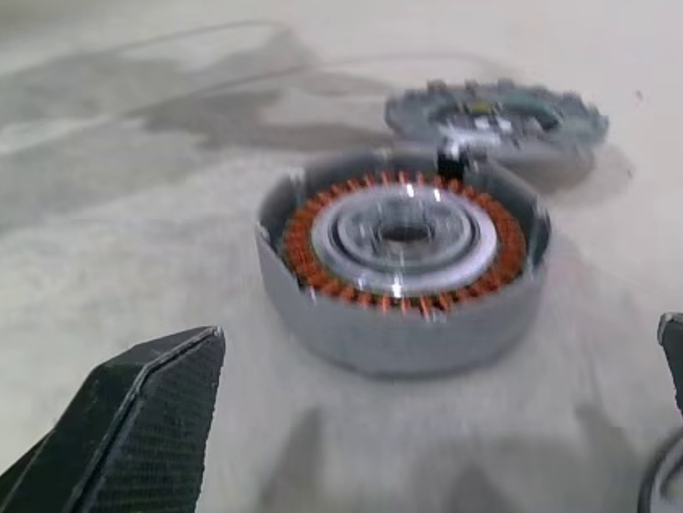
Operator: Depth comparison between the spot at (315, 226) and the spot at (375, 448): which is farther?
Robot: I'd go with the spot at (315, 226).
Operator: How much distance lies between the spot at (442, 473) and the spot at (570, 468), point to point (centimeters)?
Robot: About 3.4 cm apart.
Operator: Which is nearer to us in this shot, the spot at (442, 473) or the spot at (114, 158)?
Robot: Pretty sure it's the spot at (442, 473).
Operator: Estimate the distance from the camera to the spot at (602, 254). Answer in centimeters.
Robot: Maybe 23.2 cm.
